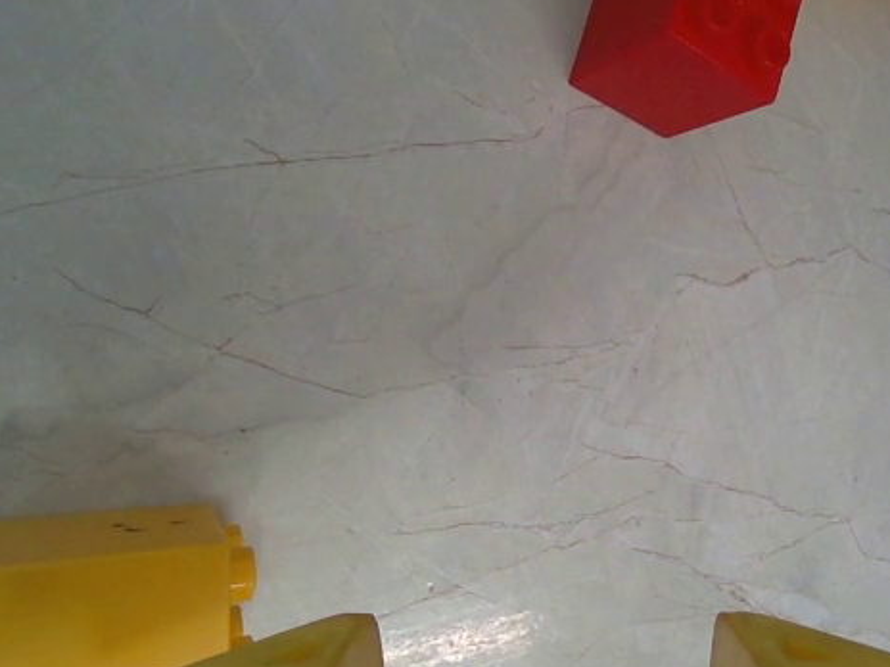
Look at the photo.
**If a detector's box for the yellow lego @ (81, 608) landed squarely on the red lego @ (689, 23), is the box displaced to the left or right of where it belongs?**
right

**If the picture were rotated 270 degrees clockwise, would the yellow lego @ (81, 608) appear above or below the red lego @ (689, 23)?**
below

